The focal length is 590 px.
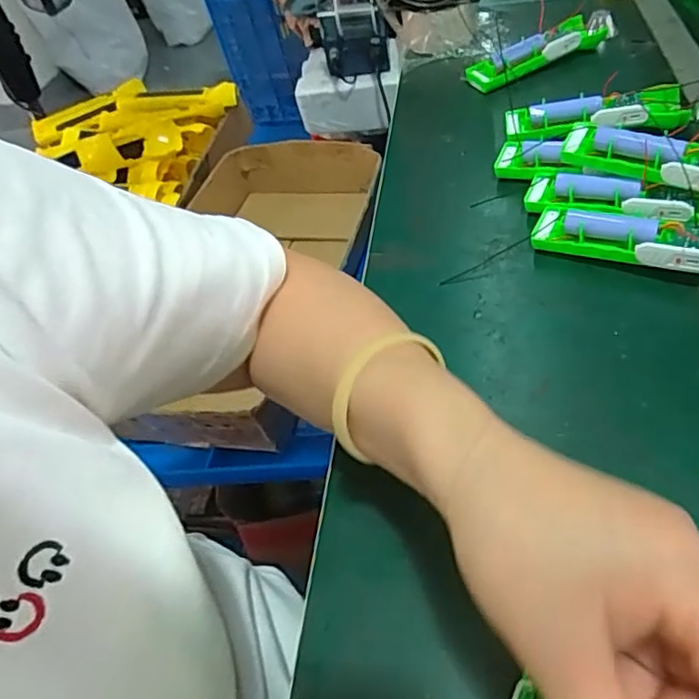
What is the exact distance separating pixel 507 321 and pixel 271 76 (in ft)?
5.856

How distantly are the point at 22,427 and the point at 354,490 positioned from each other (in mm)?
181

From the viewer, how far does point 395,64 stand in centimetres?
101.3

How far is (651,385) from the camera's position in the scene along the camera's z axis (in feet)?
1.086

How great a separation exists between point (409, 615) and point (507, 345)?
6.61 inches

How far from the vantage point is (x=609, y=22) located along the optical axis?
592 mm

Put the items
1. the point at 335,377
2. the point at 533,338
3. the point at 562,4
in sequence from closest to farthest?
1. the point at 335,377
2. the point at 533,338
3. the point at 562,4

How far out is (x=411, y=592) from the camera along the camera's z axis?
0.307 metres

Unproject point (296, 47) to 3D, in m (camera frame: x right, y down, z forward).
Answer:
(-0.156, -0.954, 1.834)

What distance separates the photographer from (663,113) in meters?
0.462

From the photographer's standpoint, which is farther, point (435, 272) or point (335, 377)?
point (435, 272)

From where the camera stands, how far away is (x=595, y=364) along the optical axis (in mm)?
352

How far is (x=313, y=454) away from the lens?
0.597 metres

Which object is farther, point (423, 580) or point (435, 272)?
point (435, 272)

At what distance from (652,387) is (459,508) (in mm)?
201

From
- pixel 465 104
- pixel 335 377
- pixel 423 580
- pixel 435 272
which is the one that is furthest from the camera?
pixel 465 104

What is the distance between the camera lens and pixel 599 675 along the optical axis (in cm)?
16.1

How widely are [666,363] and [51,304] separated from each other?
0.315 meters

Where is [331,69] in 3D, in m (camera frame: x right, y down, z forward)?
(-0.027, -0.498, 1.025)

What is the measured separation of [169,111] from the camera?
2.861 feet

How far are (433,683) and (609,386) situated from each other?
0.181m

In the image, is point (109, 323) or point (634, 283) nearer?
point (109, 323)

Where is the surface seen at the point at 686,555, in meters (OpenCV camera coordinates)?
(0.098, 0.060, 0.164)
